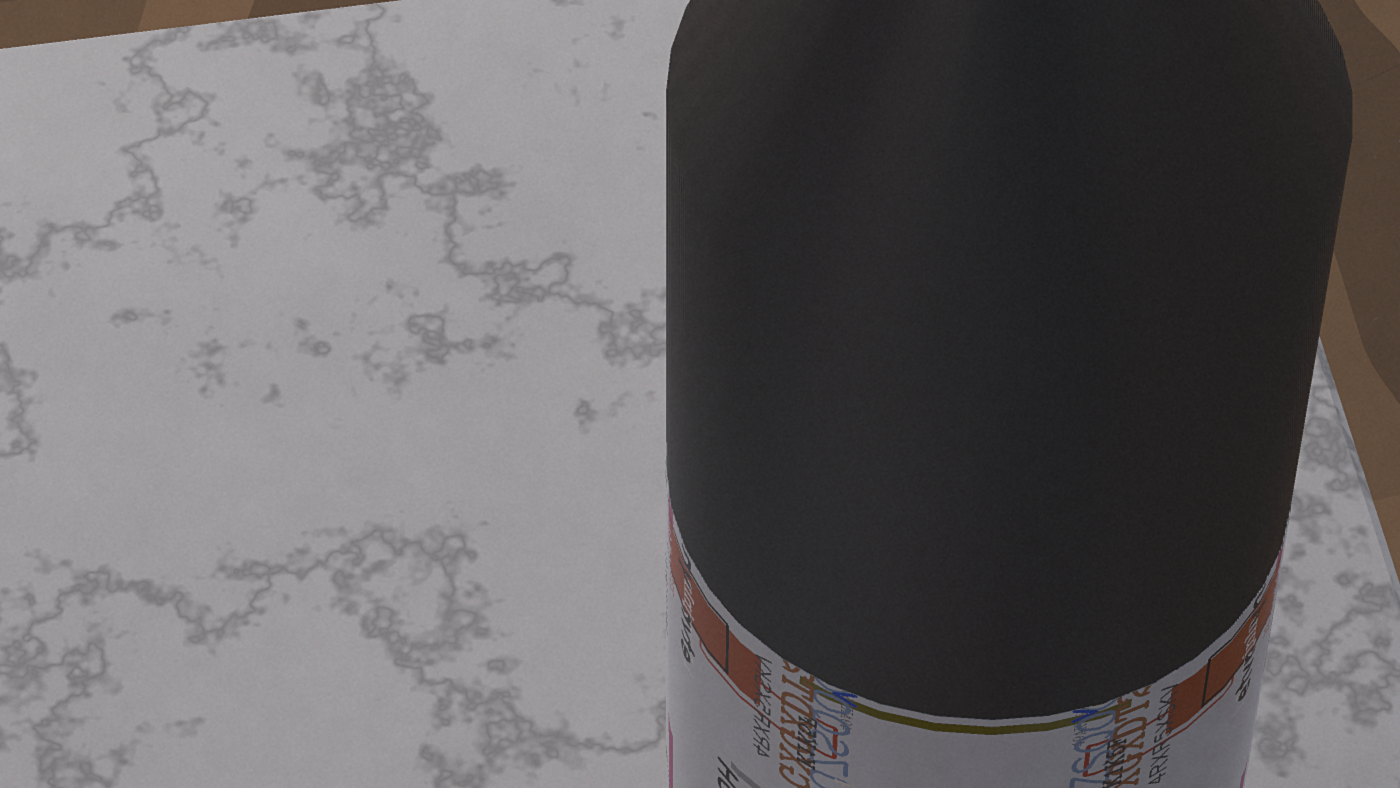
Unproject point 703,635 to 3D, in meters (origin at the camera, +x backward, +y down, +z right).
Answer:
(-0.674, 0.034, 0.000)

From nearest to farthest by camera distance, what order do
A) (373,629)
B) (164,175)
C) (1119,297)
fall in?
(1119,297), (373,629), (164,175)

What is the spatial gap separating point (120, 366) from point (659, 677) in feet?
0.398

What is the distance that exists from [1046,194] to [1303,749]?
0.902ft

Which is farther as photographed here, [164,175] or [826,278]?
[164,175]

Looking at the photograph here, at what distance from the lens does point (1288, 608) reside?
0.853 meters

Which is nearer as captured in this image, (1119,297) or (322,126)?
(1119,297)

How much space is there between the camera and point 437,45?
0.936m

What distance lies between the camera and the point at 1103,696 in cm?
65.0

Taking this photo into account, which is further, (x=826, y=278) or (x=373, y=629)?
(x=373, y=629)

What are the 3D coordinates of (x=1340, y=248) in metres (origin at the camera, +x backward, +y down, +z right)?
(-1.753, -0.053, 0.233)

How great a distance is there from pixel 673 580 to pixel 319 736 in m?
0.167

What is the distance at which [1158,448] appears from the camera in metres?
0.610

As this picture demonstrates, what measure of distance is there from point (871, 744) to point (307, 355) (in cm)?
25.4

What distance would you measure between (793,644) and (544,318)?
0.250 metres

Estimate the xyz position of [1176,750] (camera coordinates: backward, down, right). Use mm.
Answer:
(-673, 50, 67)

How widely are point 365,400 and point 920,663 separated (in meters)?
0.258

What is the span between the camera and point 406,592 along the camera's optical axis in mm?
854

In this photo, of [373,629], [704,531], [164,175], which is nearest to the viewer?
[704,531]

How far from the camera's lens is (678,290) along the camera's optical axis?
63.0cm

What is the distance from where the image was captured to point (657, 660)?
0.845 metres

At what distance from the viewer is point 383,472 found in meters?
0.871

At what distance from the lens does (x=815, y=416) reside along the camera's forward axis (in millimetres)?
611
